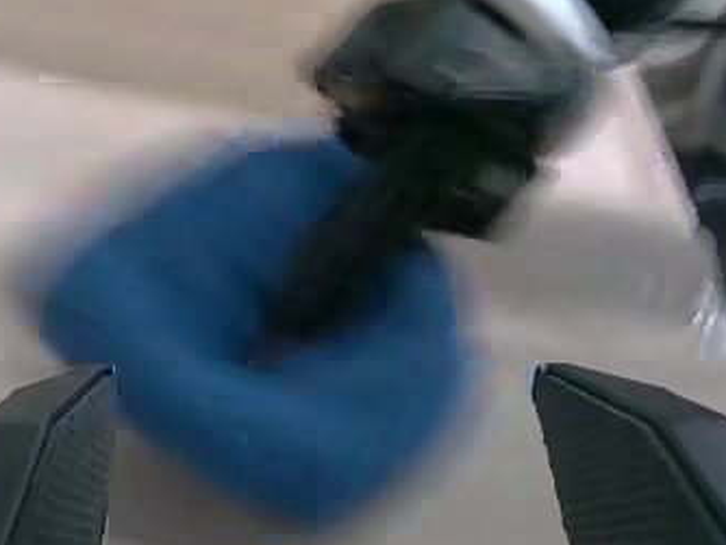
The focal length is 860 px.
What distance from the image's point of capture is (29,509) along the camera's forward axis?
6.6cm

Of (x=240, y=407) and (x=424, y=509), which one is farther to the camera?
(x=424, y=509)

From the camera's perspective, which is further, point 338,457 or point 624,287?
point 624,287

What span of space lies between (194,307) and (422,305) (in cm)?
5.3

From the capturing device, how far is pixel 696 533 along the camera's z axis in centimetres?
7.1

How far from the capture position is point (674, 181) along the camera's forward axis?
376 millimetres

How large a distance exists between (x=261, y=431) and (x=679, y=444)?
103 mm

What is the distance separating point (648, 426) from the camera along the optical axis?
7.9 cm

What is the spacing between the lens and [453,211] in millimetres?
217

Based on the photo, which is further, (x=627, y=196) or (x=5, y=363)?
(x=627, y=196)

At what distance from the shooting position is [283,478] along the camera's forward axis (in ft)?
0.545

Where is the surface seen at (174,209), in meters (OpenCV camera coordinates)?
(-0.045, -0.015, 0.201)

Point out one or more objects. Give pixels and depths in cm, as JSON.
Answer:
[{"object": "blue sock", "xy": [270, 350], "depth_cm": 20.0}]

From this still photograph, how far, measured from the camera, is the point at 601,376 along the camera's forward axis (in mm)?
96

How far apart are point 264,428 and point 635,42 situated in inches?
5.67

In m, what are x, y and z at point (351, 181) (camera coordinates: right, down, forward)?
(-0.004, -0.023, 0.218)

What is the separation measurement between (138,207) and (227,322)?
0.116 feet

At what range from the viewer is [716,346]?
0.281m
